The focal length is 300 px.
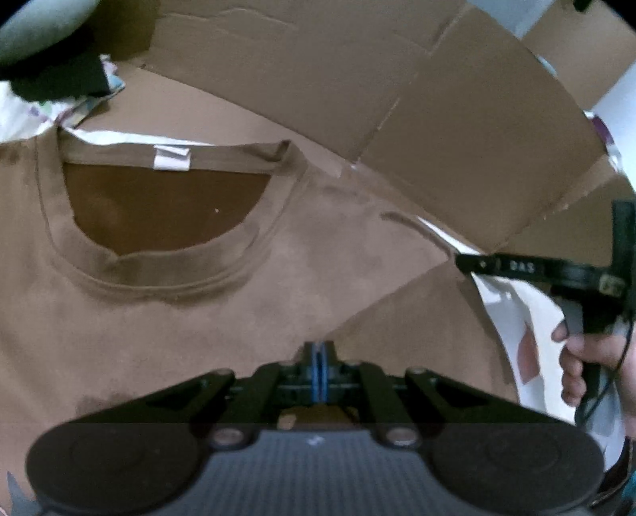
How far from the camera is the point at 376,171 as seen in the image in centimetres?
31.3

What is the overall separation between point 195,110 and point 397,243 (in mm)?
233

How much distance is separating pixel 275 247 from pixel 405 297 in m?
0.097

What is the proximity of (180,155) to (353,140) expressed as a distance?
0.183 m

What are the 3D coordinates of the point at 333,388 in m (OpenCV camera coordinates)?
(0.005, 0.044, 0.093)

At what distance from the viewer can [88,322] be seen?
103 mm

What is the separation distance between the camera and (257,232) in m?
0.173

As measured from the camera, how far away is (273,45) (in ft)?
0.760

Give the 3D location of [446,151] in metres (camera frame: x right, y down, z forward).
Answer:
(0.132, -0.111, 0.270)

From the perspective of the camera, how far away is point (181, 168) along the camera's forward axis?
0.174 m

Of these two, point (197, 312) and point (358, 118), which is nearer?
point (197, 312)

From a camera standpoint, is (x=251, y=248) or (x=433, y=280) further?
(x=433, y=280)

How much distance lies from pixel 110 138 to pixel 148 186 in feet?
0.257

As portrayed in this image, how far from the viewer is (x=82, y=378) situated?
92 millimetres

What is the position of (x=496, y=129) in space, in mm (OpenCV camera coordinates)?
(172, -128, 228)

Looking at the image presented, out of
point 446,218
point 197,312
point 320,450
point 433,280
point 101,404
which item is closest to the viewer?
point 320,450

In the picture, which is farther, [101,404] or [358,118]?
[358,118]

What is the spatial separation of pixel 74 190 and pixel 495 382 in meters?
0.338

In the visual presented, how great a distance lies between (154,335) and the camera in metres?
0.118

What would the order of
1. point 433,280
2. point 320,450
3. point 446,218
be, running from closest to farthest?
point 320,450 < point 433,280 < point 446,218

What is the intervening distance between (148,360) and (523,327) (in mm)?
349

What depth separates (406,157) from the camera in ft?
0.951

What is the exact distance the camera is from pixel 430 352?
0.600 feet
